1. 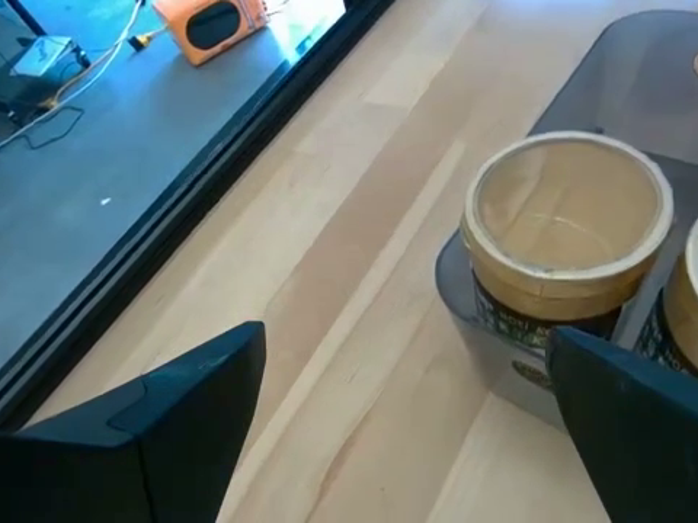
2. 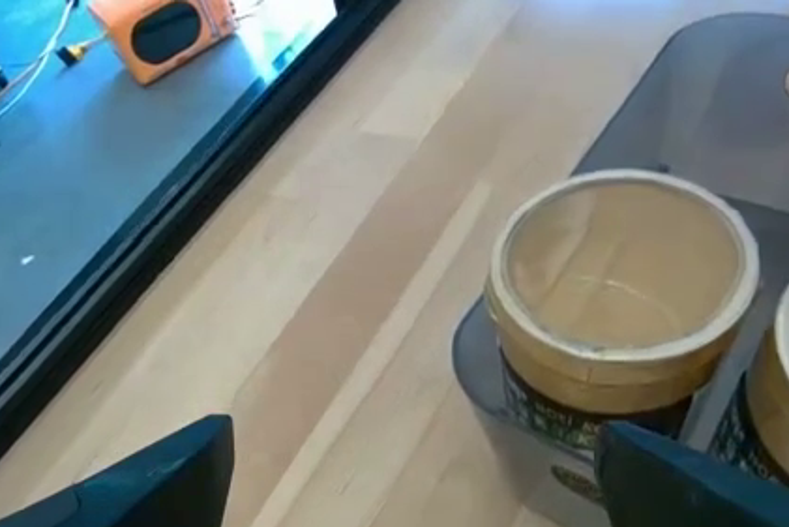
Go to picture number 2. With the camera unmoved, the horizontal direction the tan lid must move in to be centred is left.
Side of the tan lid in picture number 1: right.
